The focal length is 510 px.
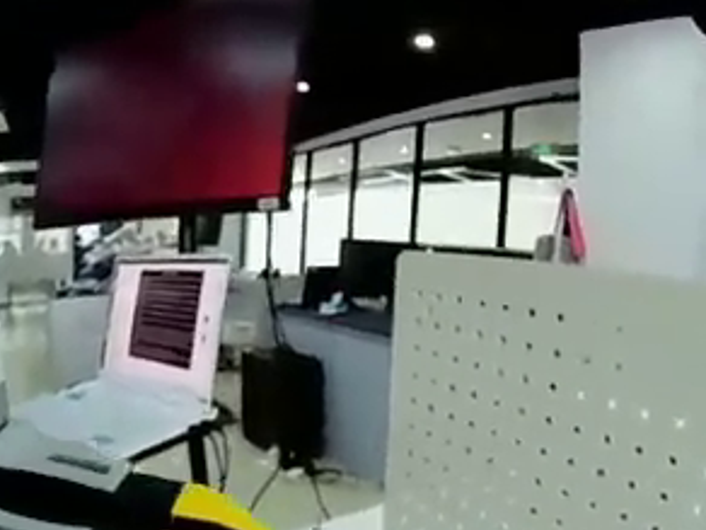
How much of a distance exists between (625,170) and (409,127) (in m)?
2.715

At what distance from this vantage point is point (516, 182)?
384.0 centimetres

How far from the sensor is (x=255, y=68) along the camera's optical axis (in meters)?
0.632

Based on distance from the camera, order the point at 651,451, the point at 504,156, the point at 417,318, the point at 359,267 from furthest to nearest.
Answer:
1. the point at 504,156
2. the point at 359,267
3. the point at 417,318
4. the point at 651,451

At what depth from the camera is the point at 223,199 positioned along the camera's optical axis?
25.65 inches

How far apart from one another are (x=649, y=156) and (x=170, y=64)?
2.460 metres

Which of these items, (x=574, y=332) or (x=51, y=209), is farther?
(x=51, y=209)

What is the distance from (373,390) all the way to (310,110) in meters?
3.941

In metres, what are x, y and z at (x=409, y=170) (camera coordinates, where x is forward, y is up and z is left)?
(4.866, 0.918, -0.528)

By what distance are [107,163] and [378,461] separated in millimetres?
1966

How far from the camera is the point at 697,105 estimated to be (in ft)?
7.096

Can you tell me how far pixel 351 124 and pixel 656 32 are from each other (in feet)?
11.216

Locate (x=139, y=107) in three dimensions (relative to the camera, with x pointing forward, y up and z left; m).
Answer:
(0.729, 0.256, 0.335)

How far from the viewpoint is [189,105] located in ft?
2.229

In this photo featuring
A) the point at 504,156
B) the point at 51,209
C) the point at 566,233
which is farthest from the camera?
the point at 504,156

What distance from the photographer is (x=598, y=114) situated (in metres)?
2.571

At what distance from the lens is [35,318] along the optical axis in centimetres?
445.4

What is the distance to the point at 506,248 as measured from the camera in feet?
12.721

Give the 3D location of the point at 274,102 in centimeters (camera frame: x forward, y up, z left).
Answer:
(61.8, 20.6, 10.1)

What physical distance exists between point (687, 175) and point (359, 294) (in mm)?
1957

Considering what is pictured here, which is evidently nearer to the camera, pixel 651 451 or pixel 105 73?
pixel 651 451

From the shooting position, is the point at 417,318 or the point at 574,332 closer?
the point at 574,332

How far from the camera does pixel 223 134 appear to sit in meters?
0.652
